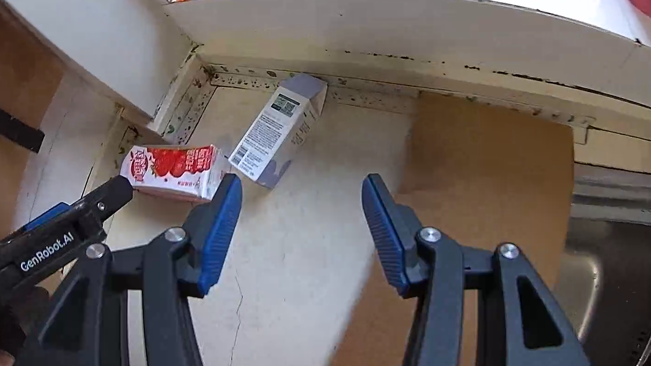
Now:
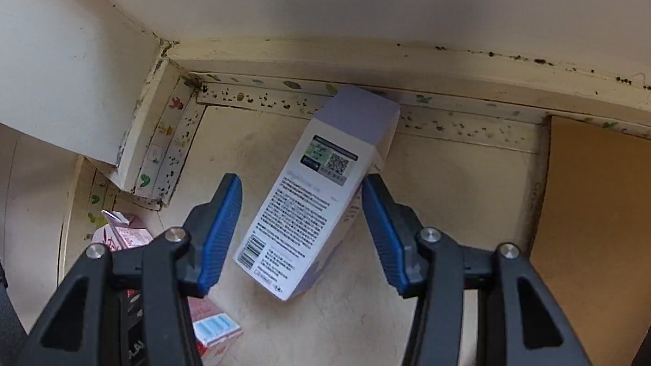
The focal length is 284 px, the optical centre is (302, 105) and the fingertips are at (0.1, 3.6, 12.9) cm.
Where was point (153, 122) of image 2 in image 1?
[181, 93]
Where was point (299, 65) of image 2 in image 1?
[277, 61]
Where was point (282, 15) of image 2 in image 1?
[272, 35]
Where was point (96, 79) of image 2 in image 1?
[149, 61]
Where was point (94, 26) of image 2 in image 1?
[153, 26]
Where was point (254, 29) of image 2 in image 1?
[253, 40]
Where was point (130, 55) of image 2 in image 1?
[172, 49]
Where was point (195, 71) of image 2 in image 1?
[212, 64]
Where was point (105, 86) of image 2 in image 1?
[154, 66]
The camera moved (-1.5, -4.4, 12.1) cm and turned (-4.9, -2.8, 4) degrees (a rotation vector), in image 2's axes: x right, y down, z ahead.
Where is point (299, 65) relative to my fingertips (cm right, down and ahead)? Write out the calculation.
Match in image 1: (277, 61)
Lens distortion: small
Without the rotation = (277, 61) rotated by (4.9, 2.8, -4) degrees = (287, 37)
Disparity in y = 37 − 65 = -28 px
Pixels from centre = 37 − 105 = -68 px
Depth = (focal length × move down − pixels from centre × move ahead) ÷ disparity = (284 × (-4.4) − (-68) × 12.1) ÷ (-28) = (-1249.6 − (-822.8)) ÷ (-28) = -426.8 ÷ (-28) = 15.2 cm
Right of the camera = (x − centre x) × depth ÷ focal length = (299 − 302) × 15.2 ÷ 284 = -0.2 cm
Down from the camera = (y − centre y) × depth ÷ focal length = (65 − 105) × 15.2 ÷ 284 = -2.1 cm
Offset = (right, down, depth) − fingertips = (-0.2, -2.1, 15.2) − (0.1, 3.6, 12.9) = (-0.3, -5.7, 2.3) cm
If I closed now, would that point be between the fingertips? no
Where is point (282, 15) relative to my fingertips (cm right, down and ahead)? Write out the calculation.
Match in image 1: (272, 35)
Lens distortion: small
Without the rotation = (272, 35) rotated by (4.9, 2.8, -4) degrees = (280, 11)
Disparity in y = 11 − 15 = -4 px, too small to triangulate
Estimated depth ≈ 12.8 cm
Right of the camera = (x − centre x) × depth ÷ focal length = (282 − 302) × 12.8 ÷ 284 = -0.9 cm
Down from the camera = (y − centre y) × depth ÷ focal length = (15 − 105) × 12.8 ÷ 284 = -4.1 cm
Offset = (right, down, depth) − fingertips = (-0.9, -4.1, 12.8) − (0.1, 3.6, 12.9) = (-1.0, -7.7, -0.1) cm
If I closed now, would that point be between the fingertips? no
